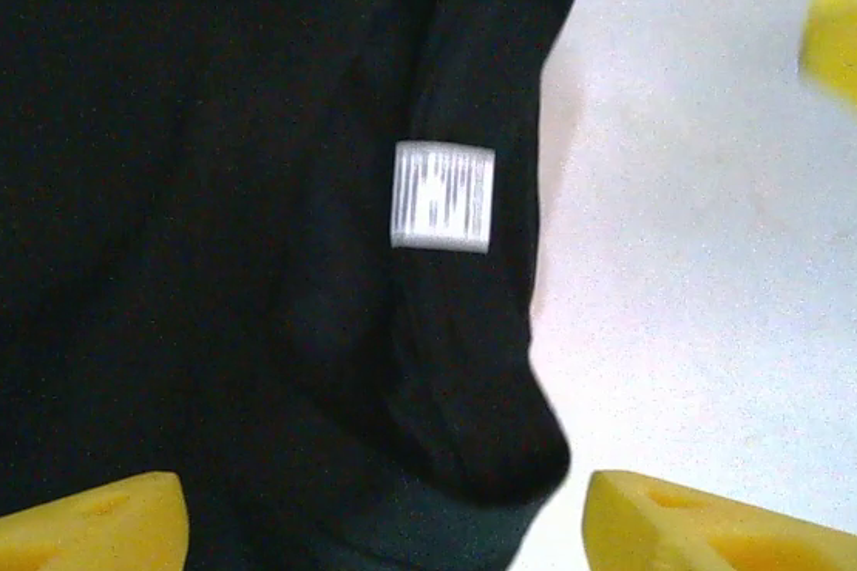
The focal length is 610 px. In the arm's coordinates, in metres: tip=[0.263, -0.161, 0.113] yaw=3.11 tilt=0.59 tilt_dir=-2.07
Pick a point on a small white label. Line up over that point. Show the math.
Small white label: at (443, 181)
Going straight down, the gripper lands at: (304, 425)
Gap right in the picture ≈ 0.037 m
Gap up in the picture ≈ 0.066 m
Picture right, in the arm's axes = (cos(yaw), sin(yaw)) = (cos(3.11), sin(3.11)) = (-1.000, 0.032)
Picture up, in the arm's axes = (-sin(yaw), cos(yaw)) = (-0.032, -1.000)
Move = gap right × picture right + gap up × picture up = 0.037 × (-1.000, 0.032) + 0.066 × (-0.032, -1.000) = (-0.039, -0.065) m
New position = tip + move = (0.263, -0.161) + (-0.039, -0.065) = (0.224, -0.226) m
Distance to move = √((-0.039)² + (-0.065)²) = 0.076 m
Already lined up (within 0.02 m)? 0.076 ≥ 0.02, so no
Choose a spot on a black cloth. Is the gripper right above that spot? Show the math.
Black cloth: at (275, 65)
Going straight down, the gripper lands at: (304, 425)
Gap right in the picture ≈ -0.008 m
Gap up in the picture ≈ 0.099 m
Picture right, in the arm's axes = (cos(yaw), sin(yaw)) = (cos(3.11), sin(3.11)) = (-1.000, 0.032)
Picture up, in the arm's axes = (-sin(yaw), cos(yaw)) = (-0.032, -1.000)
Move = gap right × picture right + gap up × picture up = -0.008 × (-1.000, 0.032) + 0.099 × (-0.032, -1.000) = (0.005, -0.099) m
New position = tip + move = (0.263, -0.161) + (0.005, -0.099) = (0.268, -0.260) m
Distance to move = √(0.005² + (-0.099)²) = 0.099 m
Lined up (within 0.02 m)? 0.099 ≥ 0.02, so no
